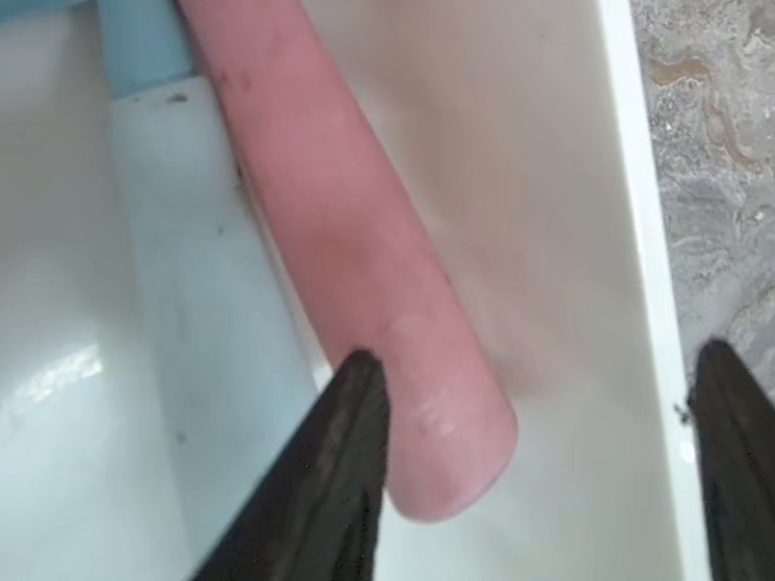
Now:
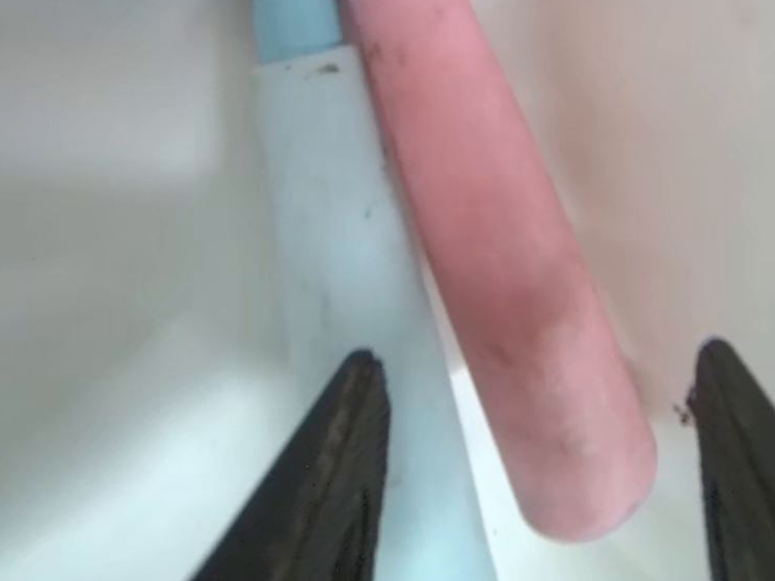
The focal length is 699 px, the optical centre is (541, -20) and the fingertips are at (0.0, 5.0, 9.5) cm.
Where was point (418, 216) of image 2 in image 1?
[273, 229]
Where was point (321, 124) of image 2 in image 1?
[173, 150]
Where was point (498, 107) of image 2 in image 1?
[344, 122]
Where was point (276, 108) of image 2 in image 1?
[129, 138]
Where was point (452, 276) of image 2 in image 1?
[309, 281]
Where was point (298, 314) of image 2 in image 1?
[158, 329]
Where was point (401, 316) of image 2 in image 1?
[260, 321]
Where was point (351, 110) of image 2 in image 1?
[202, 135]
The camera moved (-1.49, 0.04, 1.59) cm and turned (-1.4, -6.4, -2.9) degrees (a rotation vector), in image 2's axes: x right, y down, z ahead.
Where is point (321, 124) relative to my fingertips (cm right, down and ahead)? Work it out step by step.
In image 1: (173, 150)
Lens distortion: small
With the camera's turn undone = (173, 150) rotated by (1.4, 6.4, 2.9) degrees = (262, 108)
Parallax in x = 262 - 321 = -59 px
Pixels from centre = 262 - 541 = -279 px
Depth = (focal length * move right - pixels from centre * move ahead) / parallax = (699 * (-1.49) - (-279) * 1.59) / (-59) = (-1041.51 - (-443.61)) / (-59) = -597.9 / (-59) = 10.1 cm
Right of the camera ≈ -3.2 cm
Down from the camera ≈ 1.9 cm
From the fingertips = (right, down, depth) - fingertips = (-3.2, 1.9, 10.1) - (0.0, 5.0, 9.5) = (-3.2, -3.1, 0.6) cm
Would the fingertips close on that exact spot? no
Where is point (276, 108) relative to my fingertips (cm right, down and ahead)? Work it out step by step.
In image 1: (129, 138)
Lens distortion: small
With the camera's turn undone = (129, 138) rotated by (1.4, 6.4, 2.9) degrees = (223, 94)
Parallax in x = 223 - 276 = -53 px
Pixels from centre = 223 - 541 = -318 px
Depth = (focal length * move right - pixels from centre * move ahead) / parallax = (699 * (-1.49) - (-318) * 1.59) / (-53) = (-1041.51 - (-505.62)) / (-53) = -535.89 / (-53) = 10.1 cm
Right of the camera ≈ -3.8 cm
Down from the camera ≈ 1.7 cm
From the fingertips = (right, down, depth) - fingertips = (-3.8, 1.7, 10.1) - (0.0, 5.0, 9.5) = (-3.8, -3.3, 0.6) cm
Would the fingertips close on that exact spot? no
